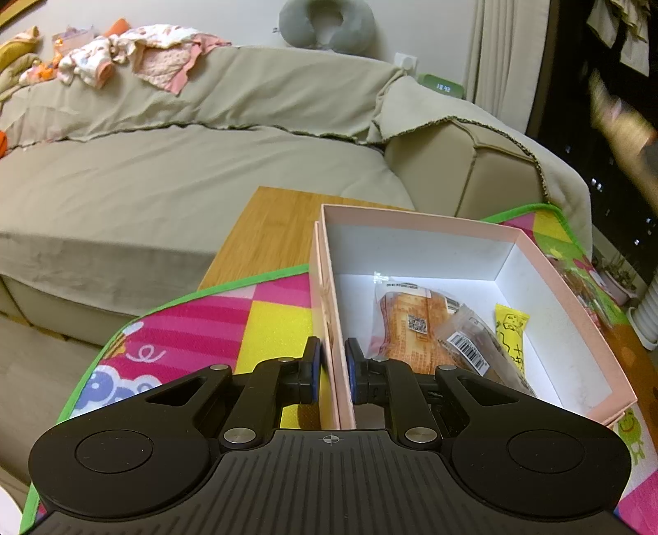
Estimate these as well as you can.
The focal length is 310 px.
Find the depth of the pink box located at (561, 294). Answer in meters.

0.189

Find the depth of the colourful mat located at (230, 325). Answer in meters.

0.203

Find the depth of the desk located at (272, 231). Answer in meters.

0.323

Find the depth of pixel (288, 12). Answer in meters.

0.751

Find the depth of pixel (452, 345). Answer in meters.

0.163

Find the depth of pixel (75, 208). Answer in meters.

0.435

